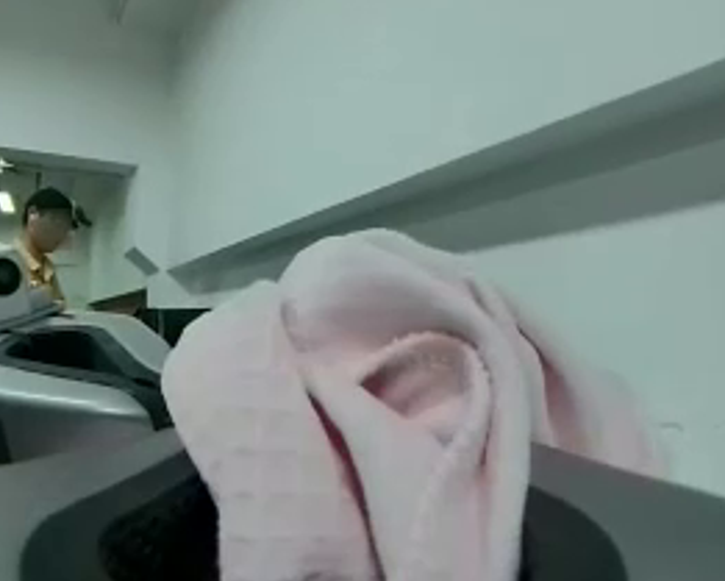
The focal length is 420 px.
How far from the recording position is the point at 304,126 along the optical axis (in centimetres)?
113.4

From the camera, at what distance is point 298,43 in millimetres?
1156

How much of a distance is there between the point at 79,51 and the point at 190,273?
5.128 ft

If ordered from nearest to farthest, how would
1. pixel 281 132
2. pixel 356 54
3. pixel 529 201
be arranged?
1. pixel 529 201
2. pixel 356 54
3. pixel 281 132

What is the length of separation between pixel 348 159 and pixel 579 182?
0.530 metres

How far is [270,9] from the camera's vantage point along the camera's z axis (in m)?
1.301

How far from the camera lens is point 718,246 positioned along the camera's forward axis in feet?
1.769

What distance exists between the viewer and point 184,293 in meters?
2.325

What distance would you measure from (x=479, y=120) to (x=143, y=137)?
2.260 metres

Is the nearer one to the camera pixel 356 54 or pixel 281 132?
pixel 356 54

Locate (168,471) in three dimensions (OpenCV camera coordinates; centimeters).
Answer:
(-3.7, 3.6, 7.6)

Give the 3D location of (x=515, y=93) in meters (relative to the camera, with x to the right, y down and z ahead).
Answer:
(0.262, -0.324, 0.635)

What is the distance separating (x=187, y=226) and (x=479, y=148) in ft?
5.471

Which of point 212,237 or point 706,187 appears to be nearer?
point 706,187

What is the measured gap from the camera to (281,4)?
4.049 ft

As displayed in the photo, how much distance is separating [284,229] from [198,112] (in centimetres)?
107.2

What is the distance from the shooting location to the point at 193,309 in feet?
4.742

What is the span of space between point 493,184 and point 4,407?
0.874 m

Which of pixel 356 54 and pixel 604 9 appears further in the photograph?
pixel 356 54

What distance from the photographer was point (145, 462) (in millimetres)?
76

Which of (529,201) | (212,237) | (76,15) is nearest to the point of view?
(529,201)

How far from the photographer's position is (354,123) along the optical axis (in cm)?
96.0

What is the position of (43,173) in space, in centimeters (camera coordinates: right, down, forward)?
(-401.1, -134.6, 428.5)
